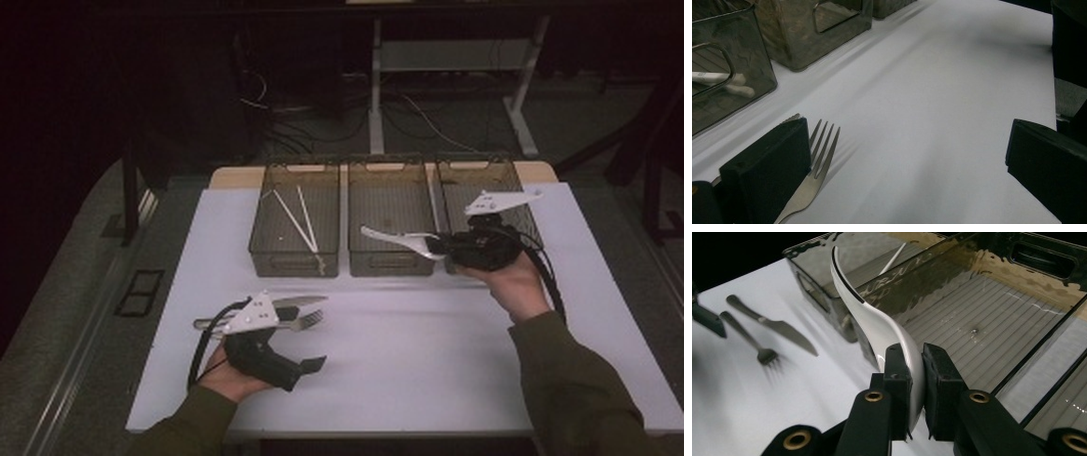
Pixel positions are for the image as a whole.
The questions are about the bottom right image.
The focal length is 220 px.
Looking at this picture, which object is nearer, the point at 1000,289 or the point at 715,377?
the point at 715,377

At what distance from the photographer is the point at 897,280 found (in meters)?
0.248

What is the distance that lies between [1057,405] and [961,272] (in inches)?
8.28

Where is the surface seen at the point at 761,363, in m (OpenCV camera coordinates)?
(-0.165, 0.025, 0.289)

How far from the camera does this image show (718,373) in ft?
0.947

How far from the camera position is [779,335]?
1.050 ft

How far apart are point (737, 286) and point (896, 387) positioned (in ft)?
1.506

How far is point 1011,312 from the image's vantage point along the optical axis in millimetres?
298

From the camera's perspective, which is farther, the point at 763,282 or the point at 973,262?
the point at 763,282

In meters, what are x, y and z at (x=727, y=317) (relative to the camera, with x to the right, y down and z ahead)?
(-0.259, -0.043, 0.356)

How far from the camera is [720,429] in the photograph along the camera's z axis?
0.239m

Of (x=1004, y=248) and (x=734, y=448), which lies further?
(x=1004, y=248)

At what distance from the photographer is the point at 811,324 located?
328 millimetres

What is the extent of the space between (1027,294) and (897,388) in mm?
325

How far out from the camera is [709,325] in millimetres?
238

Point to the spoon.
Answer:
(879, 324)

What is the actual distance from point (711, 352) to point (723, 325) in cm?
10.9

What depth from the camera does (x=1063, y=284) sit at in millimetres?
286
